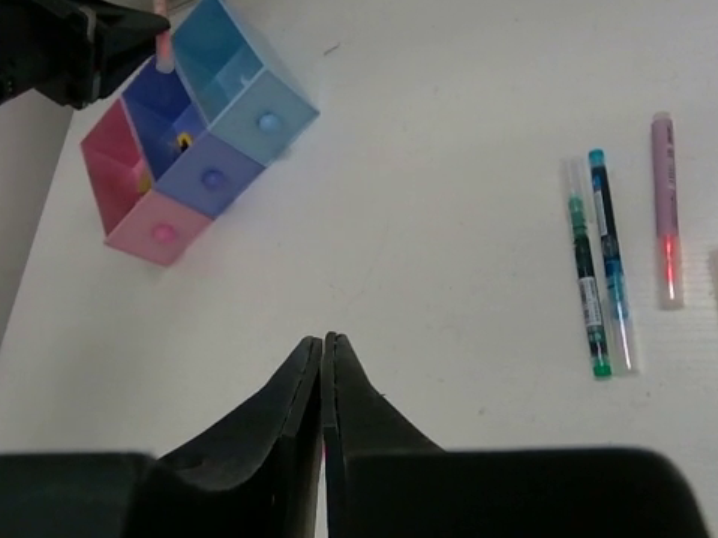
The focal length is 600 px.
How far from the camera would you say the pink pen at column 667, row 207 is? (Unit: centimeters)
around 34.0 centimeters

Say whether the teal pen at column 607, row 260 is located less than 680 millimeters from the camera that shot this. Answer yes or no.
yes

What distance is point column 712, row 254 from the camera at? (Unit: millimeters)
around 324 millimeters

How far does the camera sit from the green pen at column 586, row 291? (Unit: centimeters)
around 35.3 centimeters

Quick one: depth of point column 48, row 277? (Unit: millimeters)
around 728 millimeters

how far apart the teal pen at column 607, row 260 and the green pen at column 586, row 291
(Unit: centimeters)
around 2.3 centimeters

